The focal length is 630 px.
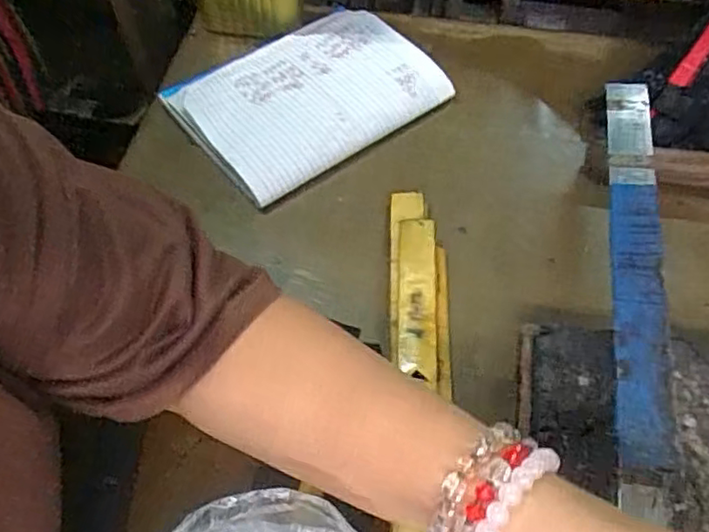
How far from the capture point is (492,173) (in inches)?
19.89

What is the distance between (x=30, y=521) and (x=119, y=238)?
128 millimetres

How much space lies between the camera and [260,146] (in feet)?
1.695

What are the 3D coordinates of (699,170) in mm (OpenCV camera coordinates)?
(258, -71, 471)

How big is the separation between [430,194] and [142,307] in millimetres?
256

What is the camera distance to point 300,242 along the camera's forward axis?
0.475 meters

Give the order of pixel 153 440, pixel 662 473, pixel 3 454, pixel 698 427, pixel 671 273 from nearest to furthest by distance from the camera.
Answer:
pixel 3 454, pixel 662 473, pixel 698 427, pixel 153 440, pixel 671 273

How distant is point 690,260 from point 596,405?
0.533 ft

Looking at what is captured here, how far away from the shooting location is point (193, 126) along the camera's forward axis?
0.522 meters

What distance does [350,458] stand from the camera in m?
0.281

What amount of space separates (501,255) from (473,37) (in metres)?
0.297

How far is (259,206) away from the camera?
0.489 meters

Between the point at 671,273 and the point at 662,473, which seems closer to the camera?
the point at 662,473

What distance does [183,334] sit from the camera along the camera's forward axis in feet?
1.022

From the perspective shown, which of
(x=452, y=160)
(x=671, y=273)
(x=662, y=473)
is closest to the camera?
(x=662, y=473)

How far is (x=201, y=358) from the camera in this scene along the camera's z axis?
31.3 centimetres

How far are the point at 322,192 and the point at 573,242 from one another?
19.2cm

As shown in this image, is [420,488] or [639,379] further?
[639,379]

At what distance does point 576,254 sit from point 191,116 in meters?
0.323

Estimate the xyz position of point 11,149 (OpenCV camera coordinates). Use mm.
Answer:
(-141, -48, 261)

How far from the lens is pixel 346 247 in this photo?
47.3cm

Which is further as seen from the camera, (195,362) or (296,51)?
(296,51)

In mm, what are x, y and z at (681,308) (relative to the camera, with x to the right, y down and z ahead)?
(225, 29, 436)
